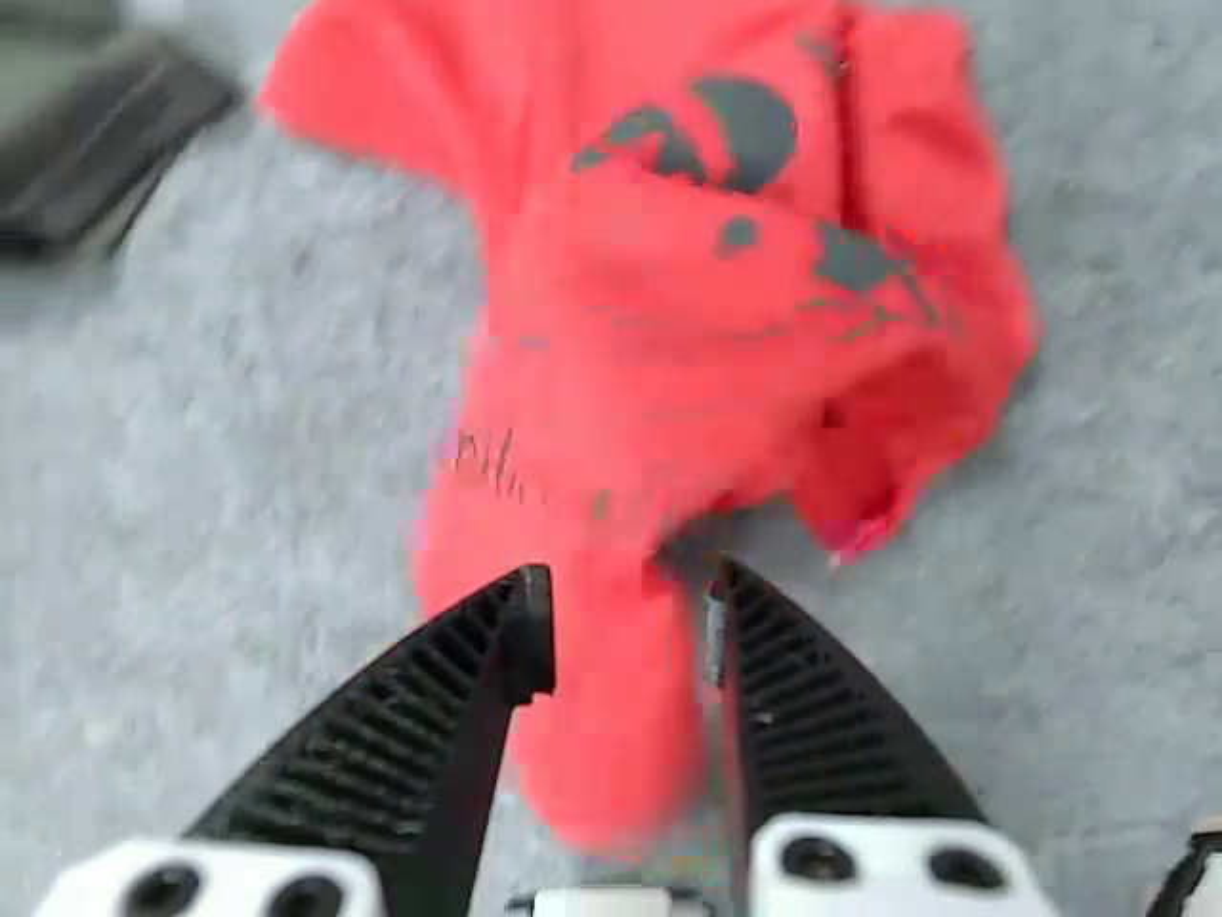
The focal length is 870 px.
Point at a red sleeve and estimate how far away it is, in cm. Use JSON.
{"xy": [409, 85], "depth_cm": 27.0}
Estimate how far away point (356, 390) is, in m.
0.27
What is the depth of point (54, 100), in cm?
25.2
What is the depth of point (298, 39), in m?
0.27
